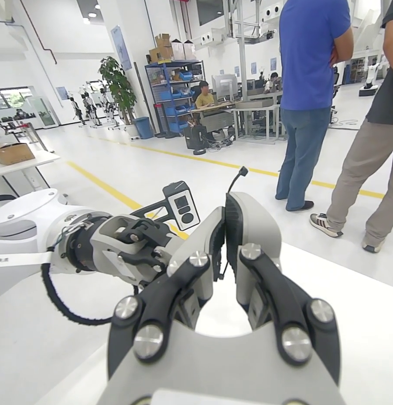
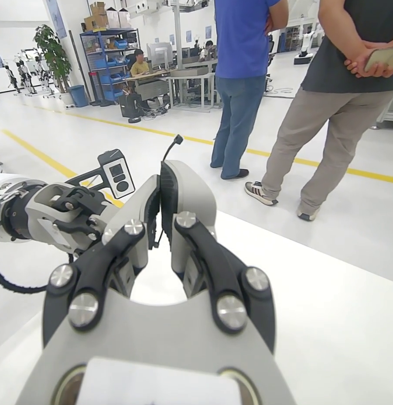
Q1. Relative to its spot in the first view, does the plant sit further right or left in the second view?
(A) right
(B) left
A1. B

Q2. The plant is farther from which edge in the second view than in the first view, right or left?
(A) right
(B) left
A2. A

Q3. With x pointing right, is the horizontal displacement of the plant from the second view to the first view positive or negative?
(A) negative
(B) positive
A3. B

